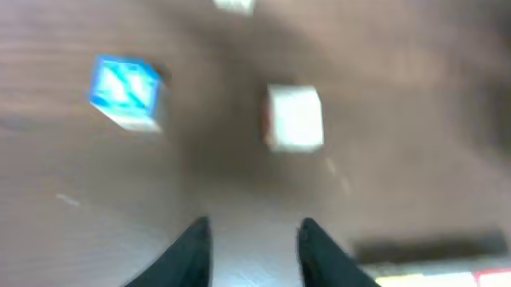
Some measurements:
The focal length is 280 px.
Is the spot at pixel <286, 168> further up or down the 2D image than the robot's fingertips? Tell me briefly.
In the 2D image, the spot at pixel <286, 168> appears further up.

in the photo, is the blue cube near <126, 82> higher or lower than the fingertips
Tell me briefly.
In the photo, the blue cube near <126, 82> appears higher than the fingertips.

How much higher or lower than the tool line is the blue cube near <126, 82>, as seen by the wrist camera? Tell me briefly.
30 mm up.

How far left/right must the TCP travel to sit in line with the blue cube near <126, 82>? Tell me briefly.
Something like 72 mm left.

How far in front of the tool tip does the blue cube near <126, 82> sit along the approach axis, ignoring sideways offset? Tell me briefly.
About 82 mm, forward only.

